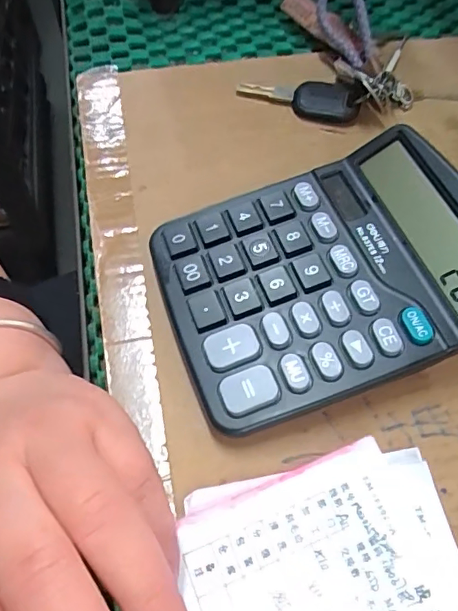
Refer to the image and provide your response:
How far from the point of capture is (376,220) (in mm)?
243

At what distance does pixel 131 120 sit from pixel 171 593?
10.65 inches

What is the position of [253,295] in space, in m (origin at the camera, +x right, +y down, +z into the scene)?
(0.011, -0.004, 0.229)

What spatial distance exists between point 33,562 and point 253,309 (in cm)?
13.2

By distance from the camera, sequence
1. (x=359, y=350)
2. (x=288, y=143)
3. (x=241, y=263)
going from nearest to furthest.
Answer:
(x=359, y=350) < (x=241, y=263) < (x=288, y=143)

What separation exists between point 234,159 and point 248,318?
0.427 feet

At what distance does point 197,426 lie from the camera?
0.705ft

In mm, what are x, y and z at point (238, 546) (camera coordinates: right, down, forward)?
(4, 91, 187)

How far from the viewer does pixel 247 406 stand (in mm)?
204

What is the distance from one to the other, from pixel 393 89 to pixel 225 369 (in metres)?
0.23

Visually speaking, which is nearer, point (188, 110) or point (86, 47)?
point (188, 110)

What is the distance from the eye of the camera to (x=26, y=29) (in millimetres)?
1352

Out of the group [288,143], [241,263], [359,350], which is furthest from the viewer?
[288,143]

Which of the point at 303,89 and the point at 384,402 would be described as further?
the point at 303,89

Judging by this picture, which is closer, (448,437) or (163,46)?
(448,437)

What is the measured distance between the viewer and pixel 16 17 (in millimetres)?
1277

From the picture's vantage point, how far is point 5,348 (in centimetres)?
22.4

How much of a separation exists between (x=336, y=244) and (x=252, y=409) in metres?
0.09

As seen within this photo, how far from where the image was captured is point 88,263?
273mm

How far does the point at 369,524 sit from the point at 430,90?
283 mm

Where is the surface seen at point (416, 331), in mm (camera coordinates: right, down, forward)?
(79, 11, 211)

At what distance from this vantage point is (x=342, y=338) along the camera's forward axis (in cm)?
21.4

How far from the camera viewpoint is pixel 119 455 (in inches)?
6.39
